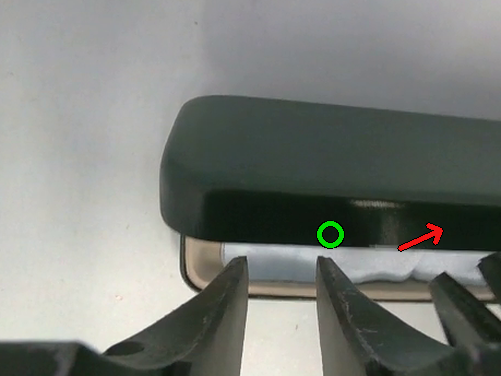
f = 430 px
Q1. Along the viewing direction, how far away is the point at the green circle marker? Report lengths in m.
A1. 0.09 m.

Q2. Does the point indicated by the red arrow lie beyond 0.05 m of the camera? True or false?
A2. True

